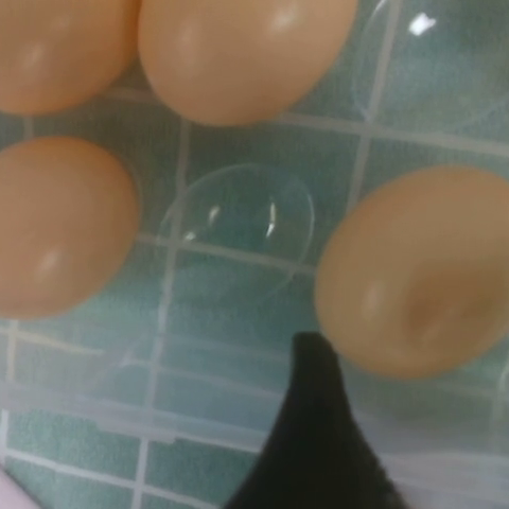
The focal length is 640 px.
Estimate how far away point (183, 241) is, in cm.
18.2
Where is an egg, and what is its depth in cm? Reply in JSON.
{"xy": [428, 270], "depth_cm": 12.9}
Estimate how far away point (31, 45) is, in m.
0.144
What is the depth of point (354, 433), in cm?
8.1
